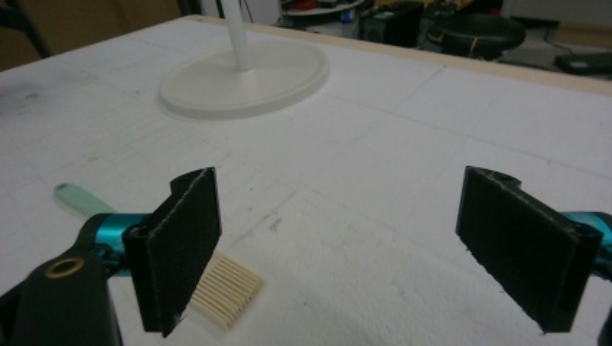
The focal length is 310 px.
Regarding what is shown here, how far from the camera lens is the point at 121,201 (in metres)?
0.232

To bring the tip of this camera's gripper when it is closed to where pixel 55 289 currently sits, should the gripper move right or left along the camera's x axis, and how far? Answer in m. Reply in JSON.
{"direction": "left", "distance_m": 0.051}

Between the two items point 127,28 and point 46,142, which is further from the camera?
point 127,28

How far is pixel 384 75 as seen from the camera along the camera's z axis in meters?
0.367

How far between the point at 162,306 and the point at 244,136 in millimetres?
229

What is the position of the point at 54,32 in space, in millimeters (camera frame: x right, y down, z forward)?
(-1247, -697, 1546)

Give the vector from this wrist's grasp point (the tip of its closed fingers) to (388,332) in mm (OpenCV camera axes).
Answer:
(30, 68, 34)

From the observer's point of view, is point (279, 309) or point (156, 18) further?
point (156, 18)

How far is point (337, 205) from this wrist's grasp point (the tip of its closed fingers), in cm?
9.9

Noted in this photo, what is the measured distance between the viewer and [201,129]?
30.3 centimetres

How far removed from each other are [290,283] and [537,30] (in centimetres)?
275.6

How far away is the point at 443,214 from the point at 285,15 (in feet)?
9.784

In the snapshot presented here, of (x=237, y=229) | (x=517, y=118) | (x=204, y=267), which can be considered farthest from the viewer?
(x=517, y=118)

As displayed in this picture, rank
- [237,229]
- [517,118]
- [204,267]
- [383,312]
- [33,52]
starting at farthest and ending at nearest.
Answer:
[33,52], [517,118], [237,229], [383,312], [204,267]

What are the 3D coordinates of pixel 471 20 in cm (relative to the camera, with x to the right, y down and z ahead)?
(56.8, -52.1, 106.7)

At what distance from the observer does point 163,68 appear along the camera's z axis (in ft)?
1.485

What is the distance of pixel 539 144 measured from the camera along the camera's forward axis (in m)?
0.241

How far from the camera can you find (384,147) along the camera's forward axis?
0.257m

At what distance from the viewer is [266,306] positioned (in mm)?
160

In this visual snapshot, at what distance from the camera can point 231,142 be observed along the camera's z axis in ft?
0.917

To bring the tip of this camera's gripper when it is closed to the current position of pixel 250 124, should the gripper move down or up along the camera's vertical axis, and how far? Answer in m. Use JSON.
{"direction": "up", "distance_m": 0.053}

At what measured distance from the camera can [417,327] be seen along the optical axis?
0.146m

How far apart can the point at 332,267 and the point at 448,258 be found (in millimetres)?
63

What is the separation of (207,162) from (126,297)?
12.0 centimetres

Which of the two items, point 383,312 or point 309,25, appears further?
point 309,25

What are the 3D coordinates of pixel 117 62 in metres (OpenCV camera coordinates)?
(-0.300, -0.176, 0.497)

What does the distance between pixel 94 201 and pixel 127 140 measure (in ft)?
0.286
